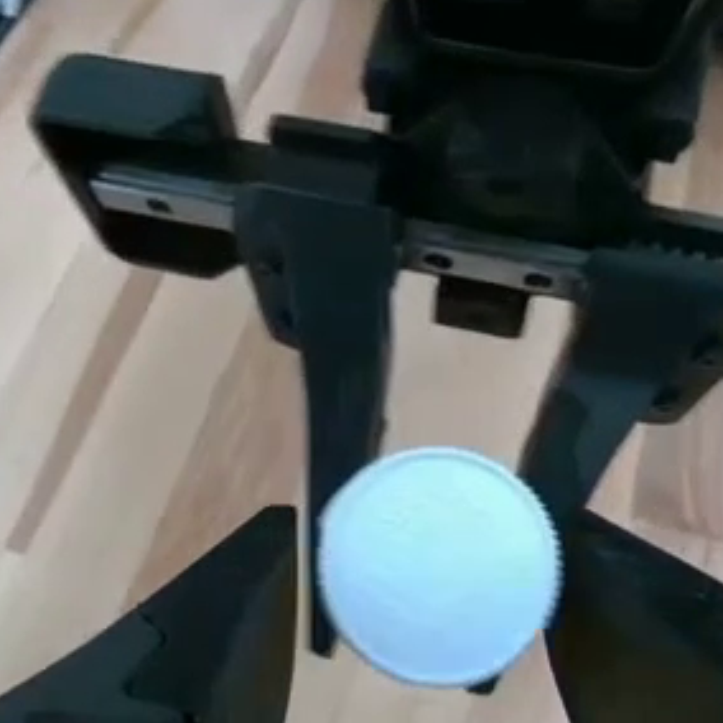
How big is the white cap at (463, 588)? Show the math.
Real span ≈ 2.7 cm
Edge pixels: (346, 485), (527, 645)
Apparent span = sqrt((527 - 346)^2 + (645 - 485)^2) = 242 px
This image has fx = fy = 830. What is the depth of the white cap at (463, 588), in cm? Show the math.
Depth = focal length * real span / apparent span = 830 * 2.7 / 242 = 9.3 cm
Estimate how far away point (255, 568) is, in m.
0.084
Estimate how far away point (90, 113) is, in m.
0.152
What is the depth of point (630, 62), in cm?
13.9
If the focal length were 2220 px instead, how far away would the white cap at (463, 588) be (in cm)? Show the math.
Depth = focal length * real span / apparent span = 2220 * 2.7 / 242 = 24.8 cm
